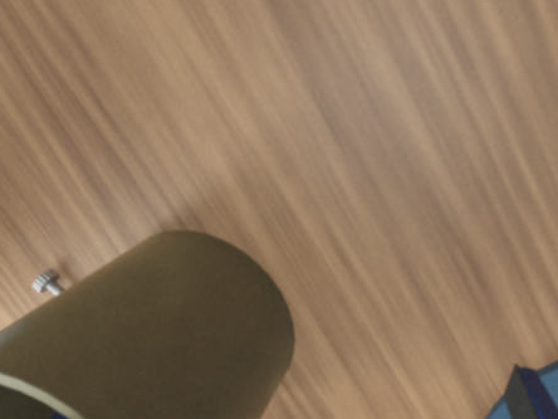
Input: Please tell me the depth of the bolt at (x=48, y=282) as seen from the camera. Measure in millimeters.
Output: The estimated depth of the bolt at (x=48, y=282) from the camera is 197 millimeters.
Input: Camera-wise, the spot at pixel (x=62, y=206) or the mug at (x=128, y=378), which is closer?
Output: Out of the spot at pixel (x=62, y=206) and the mug at (x=128, y=378), closest to the camera is the mug at (x=128, y=378).
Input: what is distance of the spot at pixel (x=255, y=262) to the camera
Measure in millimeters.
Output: Seen from the camera, the spot at pixel (x=255, y=262) lies at a depth of 165 millimeters.
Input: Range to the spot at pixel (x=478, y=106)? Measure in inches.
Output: Relative to the camera, the spot at pixel (x=478, y=106) sits at a depth of 4.8 inches.
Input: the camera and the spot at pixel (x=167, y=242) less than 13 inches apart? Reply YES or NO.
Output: YES
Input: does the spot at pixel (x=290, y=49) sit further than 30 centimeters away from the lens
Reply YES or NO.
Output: NO
